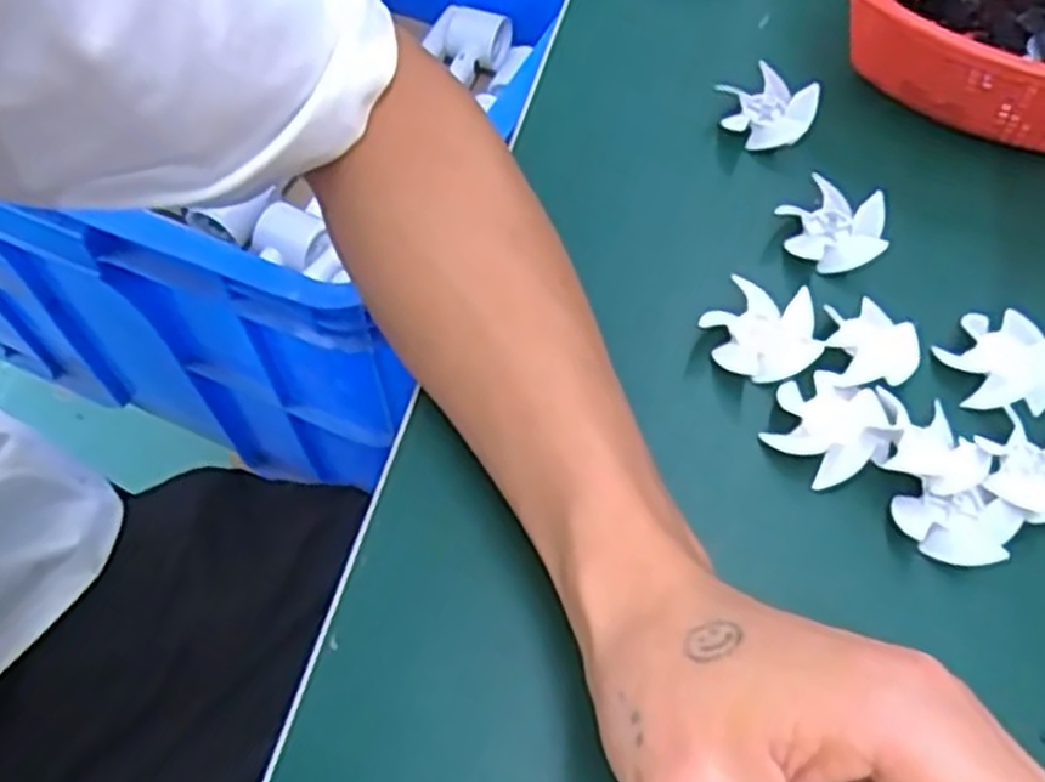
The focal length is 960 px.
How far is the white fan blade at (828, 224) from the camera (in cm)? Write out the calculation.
Endpoints: (774, 212), (885, 212)
Actual size ~ 4.4 cm
Size in pixels = 885 - 774 = 111 px
Depth = focal length * actual size / size in pixels = 960 * 4.4 / 111 = 38.1 cm
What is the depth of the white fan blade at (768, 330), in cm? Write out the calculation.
Endpoints: (697, 326), (814, 326)
Actual size ~ 4.3 cm
Size in pixels = 814 - 697 = 117 px
Depth = focal length * actual size / size in pixels = 960 * 4.3 / 117 = 35.3 cm
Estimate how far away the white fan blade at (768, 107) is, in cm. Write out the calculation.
Endpoints: (714, 89), (821, 89)
Actual size ~ 4.6 cm
Size in pixels = 821 - 714 = 107 px
Depth = focal length * actual size / size in pixels = 960 * 4.6 / 107 = 41.3 cm
